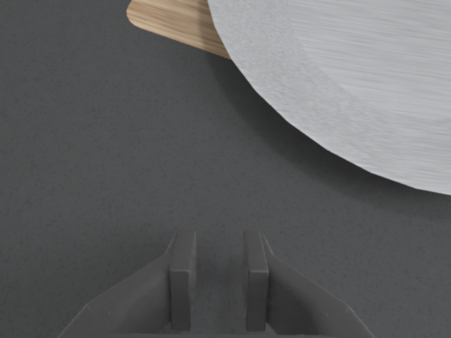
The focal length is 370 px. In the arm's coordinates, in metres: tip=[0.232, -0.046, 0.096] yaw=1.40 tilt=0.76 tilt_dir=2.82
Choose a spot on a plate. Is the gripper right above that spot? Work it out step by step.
Plate: at (354, 77)
Where the gripper would land if lowered vertically: (215, 262)
Gap right in the image ≈ 0.079 m
Gap up in the image ≈ 0.109 m
Image right, in the arm's axes = (cos(yaw), sin(yaw)) = (cos(1.40), sin(1.40)) = (0.170, 0.985)
Image up, in the arm's axes = (-sin(yaw), cos(yaw)) = (-0.985, 0.170)
Move = gap right × image right + gap up × image up = 0.079 × (0.170, 0.985) + 0.109 × (-0.985, 0.170) = (-0.094, 0.096) m
New position = tip + move = (0.232, -0.046) + (-0.094, 0.096) = (0.138, 0.050) m
Length of the move = √((-0.094)² + 0.096²) = 0.134 m
Lined up (within 0.02 m)? 0.134 ≥ 0.02, so no
